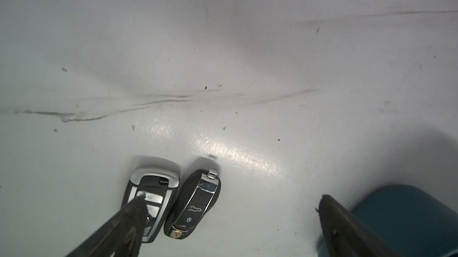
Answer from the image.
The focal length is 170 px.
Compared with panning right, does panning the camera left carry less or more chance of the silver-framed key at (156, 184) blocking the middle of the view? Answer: more
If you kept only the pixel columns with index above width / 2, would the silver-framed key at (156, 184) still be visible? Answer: no
